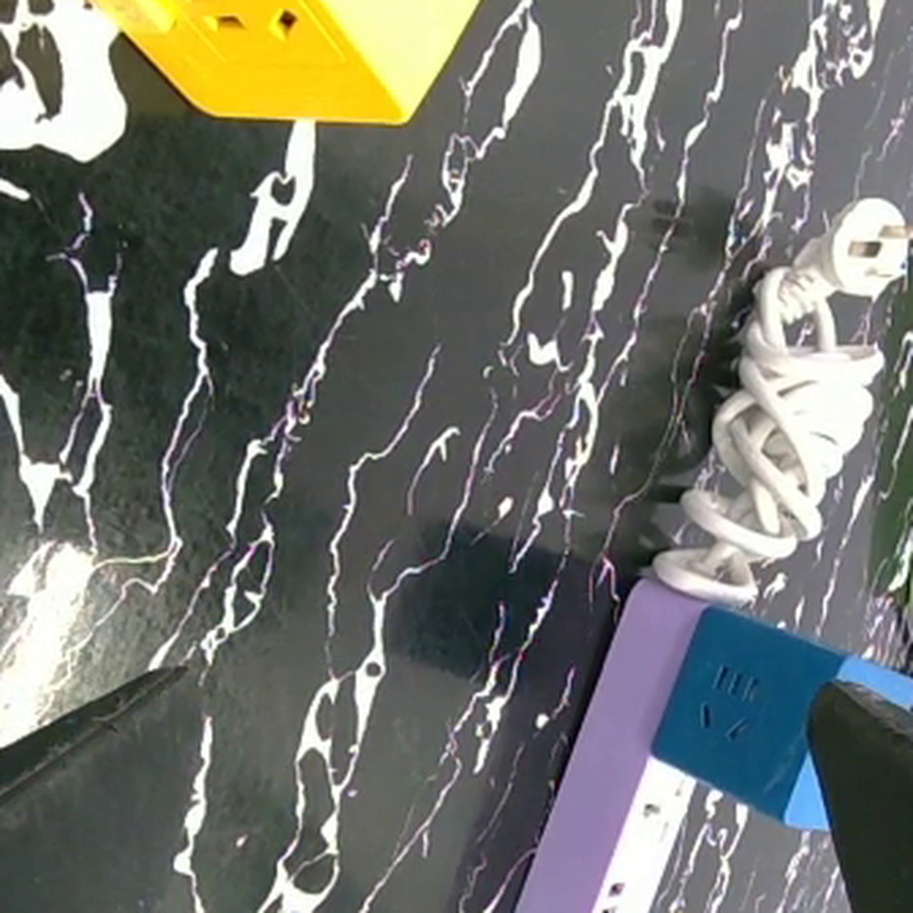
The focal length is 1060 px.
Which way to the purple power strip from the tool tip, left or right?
Right.
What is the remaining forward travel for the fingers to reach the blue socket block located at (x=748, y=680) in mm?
122 mm.
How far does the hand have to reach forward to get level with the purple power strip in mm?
103 mm.
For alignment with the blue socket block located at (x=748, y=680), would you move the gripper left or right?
Right.
